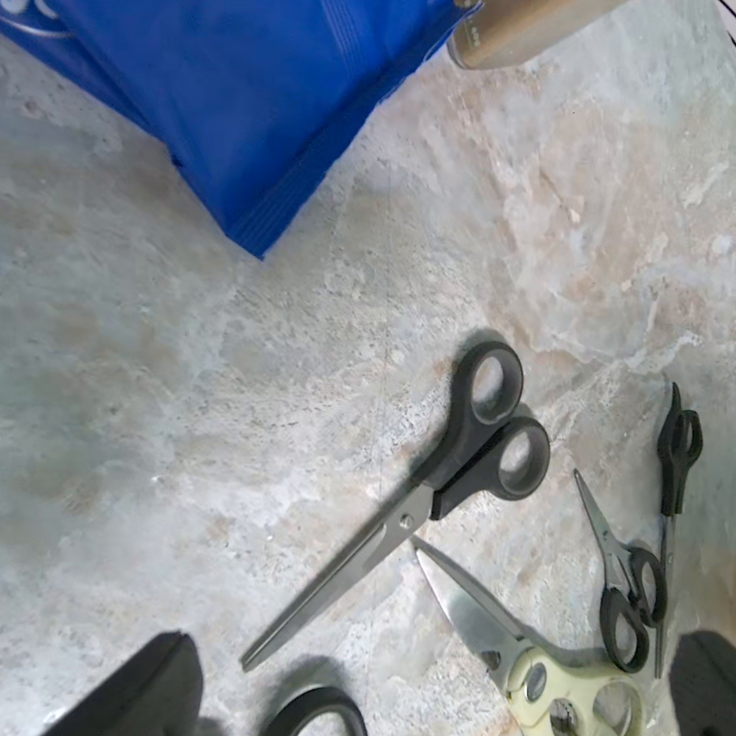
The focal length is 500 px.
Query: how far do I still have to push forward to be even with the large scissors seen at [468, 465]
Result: Approximately 9.4 cm.
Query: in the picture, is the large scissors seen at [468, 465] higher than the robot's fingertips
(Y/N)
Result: Y.
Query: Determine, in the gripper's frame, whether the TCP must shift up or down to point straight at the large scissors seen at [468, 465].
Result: Shift down.
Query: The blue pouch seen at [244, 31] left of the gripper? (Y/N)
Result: Y.
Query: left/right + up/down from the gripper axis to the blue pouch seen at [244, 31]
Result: Shift 4.5 cm to the left and 10.2 cm up.
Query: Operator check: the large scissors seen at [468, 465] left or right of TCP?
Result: From what I can see, right.
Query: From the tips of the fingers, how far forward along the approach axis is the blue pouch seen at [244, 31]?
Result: It's 7.8 cm.
